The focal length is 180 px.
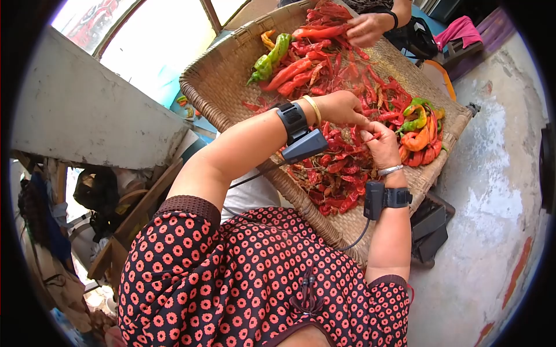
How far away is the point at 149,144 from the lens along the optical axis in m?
0.55

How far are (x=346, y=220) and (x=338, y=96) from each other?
280mm

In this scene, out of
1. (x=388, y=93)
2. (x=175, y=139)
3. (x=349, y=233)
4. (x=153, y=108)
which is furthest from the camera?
(x=175, y=139)

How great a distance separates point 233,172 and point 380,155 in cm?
24.9

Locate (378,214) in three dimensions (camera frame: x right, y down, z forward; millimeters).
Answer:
(176, 84, 286)

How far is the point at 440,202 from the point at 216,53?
30.78 inches

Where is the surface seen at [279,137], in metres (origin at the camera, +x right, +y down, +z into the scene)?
(-0.004, -0.046, 0.264)

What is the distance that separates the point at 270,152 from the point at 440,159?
1.389 feet

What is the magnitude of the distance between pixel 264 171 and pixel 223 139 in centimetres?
10.5

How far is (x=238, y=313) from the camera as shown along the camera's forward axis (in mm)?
129

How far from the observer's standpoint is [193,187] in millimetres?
201

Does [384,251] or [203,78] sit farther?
[203,78]

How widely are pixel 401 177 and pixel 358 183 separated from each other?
116 mm

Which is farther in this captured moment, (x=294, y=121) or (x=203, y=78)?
(x=203, y=78)

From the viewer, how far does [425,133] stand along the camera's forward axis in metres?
0.32

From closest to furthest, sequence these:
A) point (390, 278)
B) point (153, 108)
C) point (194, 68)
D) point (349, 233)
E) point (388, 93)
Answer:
point (390, 278), point (194, 68), point (349, 233), point (388, 93), point (153, 108)

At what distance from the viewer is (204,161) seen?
22.5 centimetres

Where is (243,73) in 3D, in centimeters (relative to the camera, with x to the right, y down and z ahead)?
(-9.2, -23.0, 38.0)

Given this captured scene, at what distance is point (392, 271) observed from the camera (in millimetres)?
240

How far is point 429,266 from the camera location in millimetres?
412

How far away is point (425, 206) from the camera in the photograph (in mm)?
435

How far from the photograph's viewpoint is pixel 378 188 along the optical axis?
0.28 metres

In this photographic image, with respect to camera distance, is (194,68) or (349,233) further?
(349,233)
